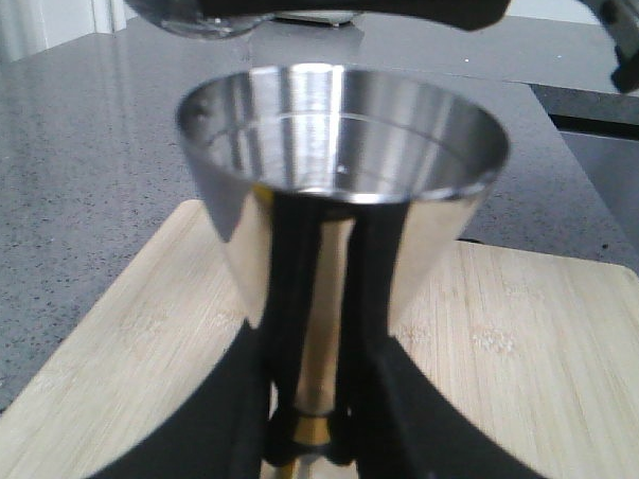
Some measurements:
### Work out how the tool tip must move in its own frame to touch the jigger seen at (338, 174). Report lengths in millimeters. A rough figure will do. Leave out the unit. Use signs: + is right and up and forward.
+4, +44, -8

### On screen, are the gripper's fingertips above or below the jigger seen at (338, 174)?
below

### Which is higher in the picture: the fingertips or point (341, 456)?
the fingertips

